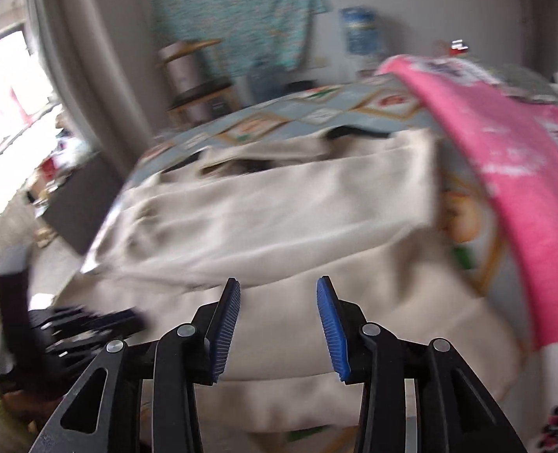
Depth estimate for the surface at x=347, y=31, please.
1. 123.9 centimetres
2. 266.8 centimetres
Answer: 1. 123.9 centimetres
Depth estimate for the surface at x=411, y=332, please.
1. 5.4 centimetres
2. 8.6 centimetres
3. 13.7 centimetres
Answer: 3. 13.7 centimetres
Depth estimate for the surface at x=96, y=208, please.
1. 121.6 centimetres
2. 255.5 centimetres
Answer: 1. 121.6 centimetres
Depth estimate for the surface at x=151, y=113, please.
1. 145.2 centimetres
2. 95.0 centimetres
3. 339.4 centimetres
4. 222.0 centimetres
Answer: 1. 145.2 centimetres
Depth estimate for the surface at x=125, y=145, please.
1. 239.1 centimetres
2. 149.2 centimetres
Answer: 2. 149.2 centimetres
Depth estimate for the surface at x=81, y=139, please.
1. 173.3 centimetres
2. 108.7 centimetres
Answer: 2. 108.7 centimetres
